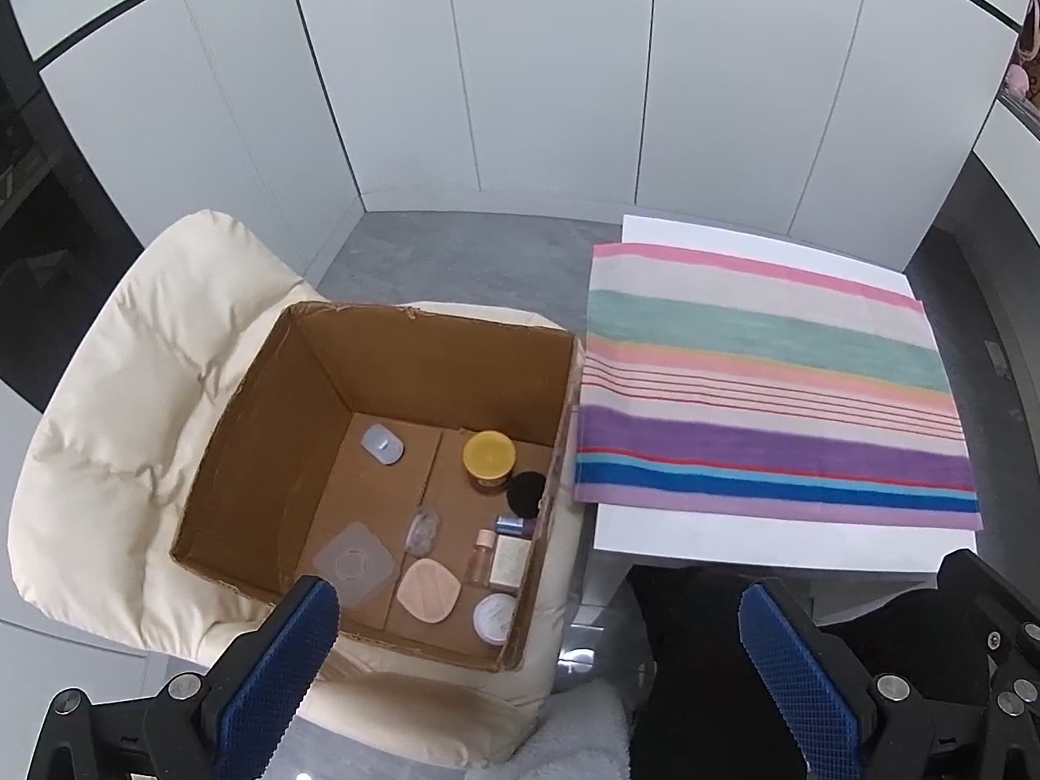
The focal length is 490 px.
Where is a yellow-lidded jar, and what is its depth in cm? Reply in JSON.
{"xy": [490, 455], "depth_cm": 52.1}
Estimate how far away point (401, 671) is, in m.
0.483
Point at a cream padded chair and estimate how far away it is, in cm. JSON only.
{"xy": [119, 423], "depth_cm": 38.4}
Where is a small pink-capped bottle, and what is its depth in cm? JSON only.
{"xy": [479, 555], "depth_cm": 52.9}
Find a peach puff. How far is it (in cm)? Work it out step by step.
Pixel: (430, 588)
Opposite edges: (403, 574), (453, 608)
Span in the image = √((453 − 403)² + (608 − 574)²) = 60 px
Actual span ≈ 6.5 cm
Depth = focal length × actual span ÷ span in the image = 490 × 6.5 ÷ 60 = 53.1 cm
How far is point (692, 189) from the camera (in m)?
1.193
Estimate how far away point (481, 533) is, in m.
0.535
